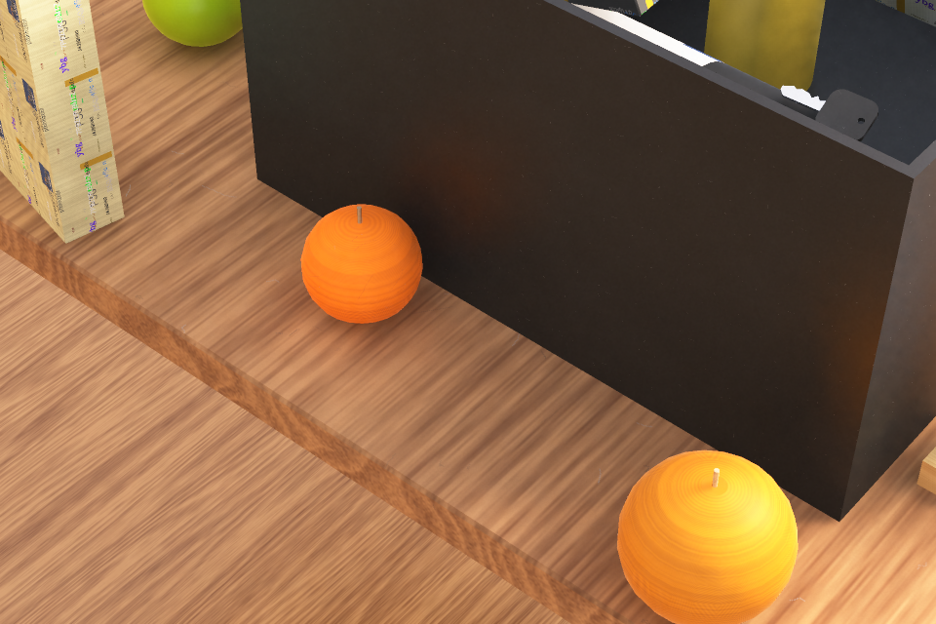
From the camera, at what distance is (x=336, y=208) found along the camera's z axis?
108.0 centimetres

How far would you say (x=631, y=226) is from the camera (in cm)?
91.8

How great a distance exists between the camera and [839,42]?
121.2 centimetres

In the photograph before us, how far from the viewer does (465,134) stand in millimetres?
964

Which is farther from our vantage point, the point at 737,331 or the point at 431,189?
the point at 431,189

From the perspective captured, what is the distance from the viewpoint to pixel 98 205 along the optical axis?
42.38 inches

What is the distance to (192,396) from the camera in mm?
1917

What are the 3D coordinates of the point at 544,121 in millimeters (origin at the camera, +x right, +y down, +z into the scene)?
(37, -92, 918)

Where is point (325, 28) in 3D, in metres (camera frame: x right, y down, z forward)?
(-0.074, -0.147, 0.994)

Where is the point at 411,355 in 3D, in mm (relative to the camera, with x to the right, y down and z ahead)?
(-30, 23, 1017)

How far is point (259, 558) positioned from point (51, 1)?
88.4 cm

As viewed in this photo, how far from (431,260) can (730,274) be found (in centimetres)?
21.2

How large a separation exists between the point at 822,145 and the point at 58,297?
4.418 feet

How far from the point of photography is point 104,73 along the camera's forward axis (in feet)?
3.911

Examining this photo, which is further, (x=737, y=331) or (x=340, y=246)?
(x=340, y=246)

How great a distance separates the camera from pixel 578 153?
2.998 feet

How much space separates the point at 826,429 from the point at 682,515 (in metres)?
0.101

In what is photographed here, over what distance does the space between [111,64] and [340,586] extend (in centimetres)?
69.1

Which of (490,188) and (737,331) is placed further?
(490,188)

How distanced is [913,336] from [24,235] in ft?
1.651

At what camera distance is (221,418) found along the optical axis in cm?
189.5
